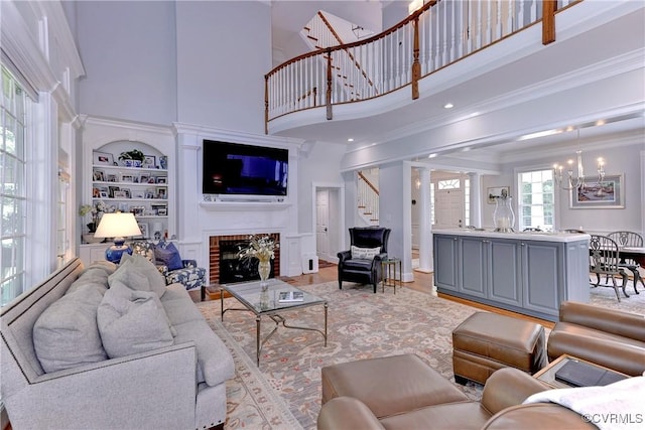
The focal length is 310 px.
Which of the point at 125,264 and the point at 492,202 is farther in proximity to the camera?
the point at 492,202

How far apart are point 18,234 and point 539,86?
521 cm

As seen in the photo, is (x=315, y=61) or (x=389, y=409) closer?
(x=389, y=409)

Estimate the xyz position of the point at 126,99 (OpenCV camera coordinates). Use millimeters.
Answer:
(-3246, -1919, 5141)

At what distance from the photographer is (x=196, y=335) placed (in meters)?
2.19

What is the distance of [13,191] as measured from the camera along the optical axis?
2311 millimetres

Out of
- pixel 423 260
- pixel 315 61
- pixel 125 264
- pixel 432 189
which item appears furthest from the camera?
pixel 432 189

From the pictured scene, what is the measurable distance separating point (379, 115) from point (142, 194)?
14.2ft

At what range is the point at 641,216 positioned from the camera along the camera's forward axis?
19.7ft

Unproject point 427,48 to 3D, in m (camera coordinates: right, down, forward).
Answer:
(1.44, -2.27, 4.23)

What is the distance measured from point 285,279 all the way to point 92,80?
4.67 meters

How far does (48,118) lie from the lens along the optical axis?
2.66 m

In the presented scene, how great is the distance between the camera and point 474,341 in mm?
2234

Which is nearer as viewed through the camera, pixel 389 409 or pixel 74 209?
pixel 389 409

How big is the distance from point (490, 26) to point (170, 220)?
5513 millimetres

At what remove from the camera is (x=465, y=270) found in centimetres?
455

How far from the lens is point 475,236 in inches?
172

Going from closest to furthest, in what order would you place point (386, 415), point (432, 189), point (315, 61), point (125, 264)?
point (386, 415) → point (125, 264) → point (315, 61) → point (432, 189)

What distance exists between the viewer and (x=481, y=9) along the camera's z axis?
352 cm

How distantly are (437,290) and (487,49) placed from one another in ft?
11.1

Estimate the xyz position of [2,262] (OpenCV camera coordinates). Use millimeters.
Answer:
(-2170, 321, 2105)

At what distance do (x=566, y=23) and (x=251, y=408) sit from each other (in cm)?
399

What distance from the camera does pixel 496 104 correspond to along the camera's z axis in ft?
13.2
